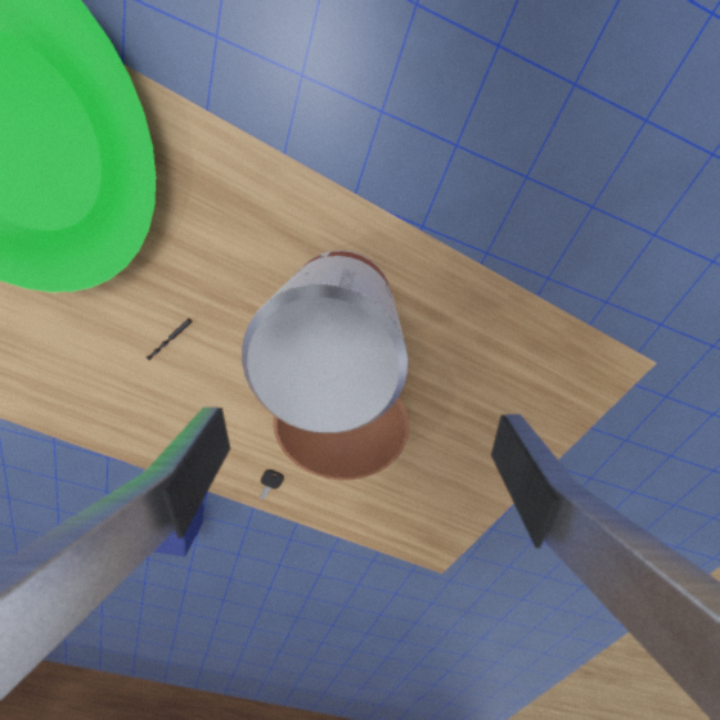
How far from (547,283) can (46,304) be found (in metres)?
0.371

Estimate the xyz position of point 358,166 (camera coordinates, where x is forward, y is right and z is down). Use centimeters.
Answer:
(20.5, -0.1, -12.1)

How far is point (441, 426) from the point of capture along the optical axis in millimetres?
288

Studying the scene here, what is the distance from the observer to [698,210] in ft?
0.692

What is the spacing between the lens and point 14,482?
33.4 centimetres

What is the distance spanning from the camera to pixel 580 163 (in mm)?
202

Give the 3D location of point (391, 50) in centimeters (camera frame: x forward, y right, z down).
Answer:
(18.1, 1.7, -17.0)

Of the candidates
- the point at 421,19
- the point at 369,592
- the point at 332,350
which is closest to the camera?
the point at 332,350

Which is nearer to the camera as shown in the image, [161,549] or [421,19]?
[421,19]

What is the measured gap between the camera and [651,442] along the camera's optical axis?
29.2 cm

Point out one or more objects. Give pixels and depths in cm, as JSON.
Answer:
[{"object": "key", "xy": [270, 481], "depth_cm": 31.9}, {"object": "plate", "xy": [68, 151], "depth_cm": 20.1}, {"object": "can", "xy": [328, 346], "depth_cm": 13.8}, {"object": "bowl", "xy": [347, 448], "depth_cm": 28.8}]

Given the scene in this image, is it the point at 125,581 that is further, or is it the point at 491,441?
the point at 125,581

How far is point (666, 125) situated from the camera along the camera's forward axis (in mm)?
192

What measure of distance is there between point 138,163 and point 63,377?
19.4 cm

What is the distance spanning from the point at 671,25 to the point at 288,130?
21.3 centimetres

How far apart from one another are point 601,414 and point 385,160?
266 mm

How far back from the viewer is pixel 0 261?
0.222 metres

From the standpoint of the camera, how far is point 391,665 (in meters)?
0.478
